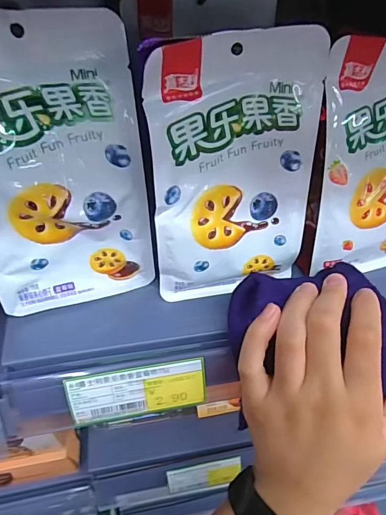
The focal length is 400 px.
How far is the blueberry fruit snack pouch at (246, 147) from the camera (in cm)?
23.4
